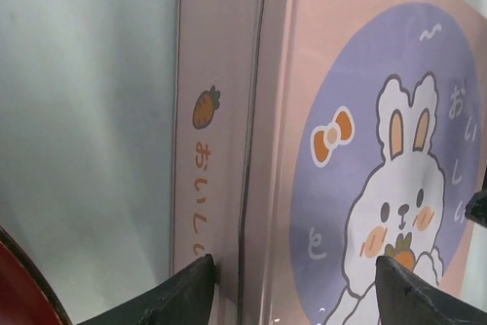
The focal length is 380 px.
1. So is the red plate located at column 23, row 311 left of the fingers, or right of them?
Left
